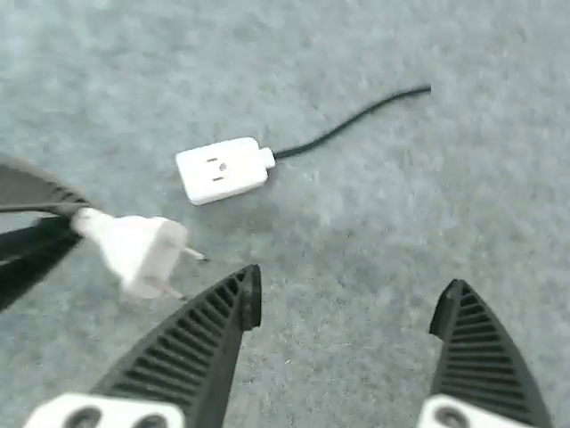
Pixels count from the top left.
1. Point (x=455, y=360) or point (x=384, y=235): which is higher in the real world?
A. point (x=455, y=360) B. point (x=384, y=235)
A
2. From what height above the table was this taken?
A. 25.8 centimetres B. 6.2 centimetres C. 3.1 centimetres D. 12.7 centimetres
A
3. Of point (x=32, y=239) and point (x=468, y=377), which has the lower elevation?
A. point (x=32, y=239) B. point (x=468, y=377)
A
